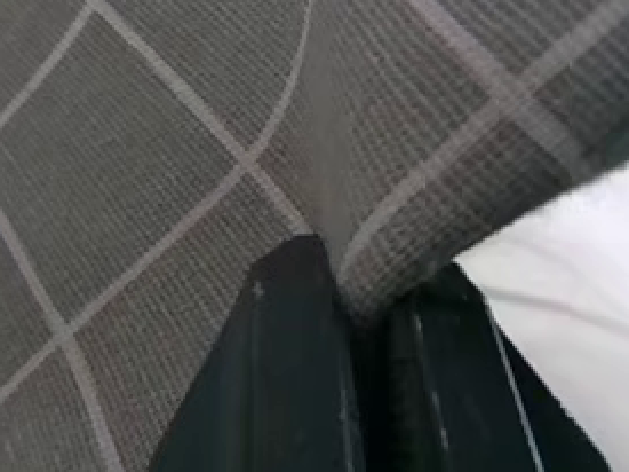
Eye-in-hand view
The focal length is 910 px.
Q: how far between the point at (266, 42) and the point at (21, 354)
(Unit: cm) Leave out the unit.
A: 5.7
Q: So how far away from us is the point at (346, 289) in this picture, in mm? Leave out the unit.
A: 78
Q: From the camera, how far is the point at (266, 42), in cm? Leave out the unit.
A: 11.5
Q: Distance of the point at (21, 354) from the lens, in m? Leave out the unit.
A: 0.128
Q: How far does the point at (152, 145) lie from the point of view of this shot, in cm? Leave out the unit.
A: 12.5
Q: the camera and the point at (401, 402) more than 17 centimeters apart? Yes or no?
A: No.
